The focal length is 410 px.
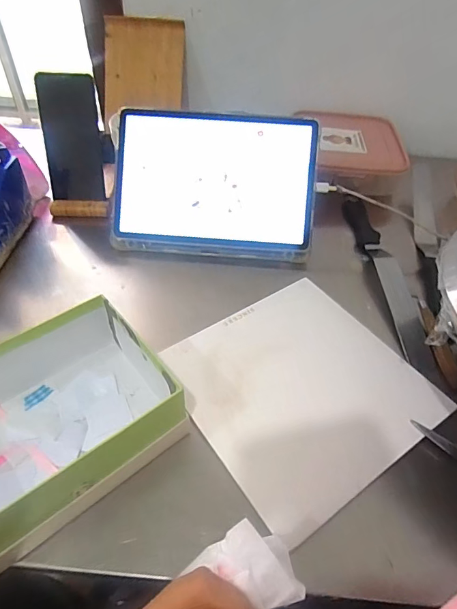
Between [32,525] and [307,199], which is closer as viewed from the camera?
[32,525]

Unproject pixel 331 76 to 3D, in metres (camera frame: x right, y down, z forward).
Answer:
(0.165, -0.367, 0.658)

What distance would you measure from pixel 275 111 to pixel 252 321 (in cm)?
42.9

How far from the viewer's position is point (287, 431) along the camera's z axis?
0.37m

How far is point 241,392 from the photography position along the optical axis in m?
0.39

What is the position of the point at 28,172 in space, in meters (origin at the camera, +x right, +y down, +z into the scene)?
(-0.279, -0.185, 0.571)

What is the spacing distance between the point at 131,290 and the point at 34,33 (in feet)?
6.45

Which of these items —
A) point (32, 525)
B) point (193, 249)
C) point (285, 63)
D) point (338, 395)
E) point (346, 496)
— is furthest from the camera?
point (285, 63)

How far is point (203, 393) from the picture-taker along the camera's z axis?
1.270 feet

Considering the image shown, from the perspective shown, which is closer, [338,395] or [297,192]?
[338,395]

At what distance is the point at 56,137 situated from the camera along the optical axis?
21.13 inches

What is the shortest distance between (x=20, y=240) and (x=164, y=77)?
33.5 centimetres

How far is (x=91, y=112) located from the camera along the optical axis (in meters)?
0.53

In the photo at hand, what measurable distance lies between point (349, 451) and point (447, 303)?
149 mm

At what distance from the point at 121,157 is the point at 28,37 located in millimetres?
1903

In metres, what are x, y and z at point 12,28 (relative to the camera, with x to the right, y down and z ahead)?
(-0.963, -1.234, 1.826)

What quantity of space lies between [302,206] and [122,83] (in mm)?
368

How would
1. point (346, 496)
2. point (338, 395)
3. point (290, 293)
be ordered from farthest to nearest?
1. point (290, 293)
2. point (338, 395)
3. point (346, 496)

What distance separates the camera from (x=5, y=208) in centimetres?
49.2

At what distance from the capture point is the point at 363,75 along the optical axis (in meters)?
0.65

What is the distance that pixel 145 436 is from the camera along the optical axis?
32.2 centimetres

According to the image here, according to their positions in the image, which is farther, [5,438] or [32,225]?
[32,225]

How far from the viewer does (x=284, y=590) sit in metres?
0.23
